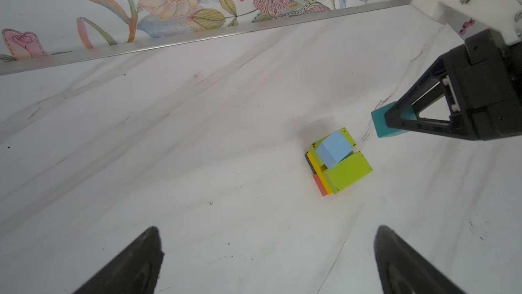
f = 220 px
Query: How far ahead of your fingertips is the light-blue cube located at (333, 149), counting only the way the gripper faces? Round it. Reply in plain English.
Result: About 6 inches, forward only.
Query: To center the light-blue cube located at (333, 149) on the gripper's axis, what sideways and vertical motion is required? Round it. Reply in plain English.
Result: It's 3 inches right and 3 inches down.
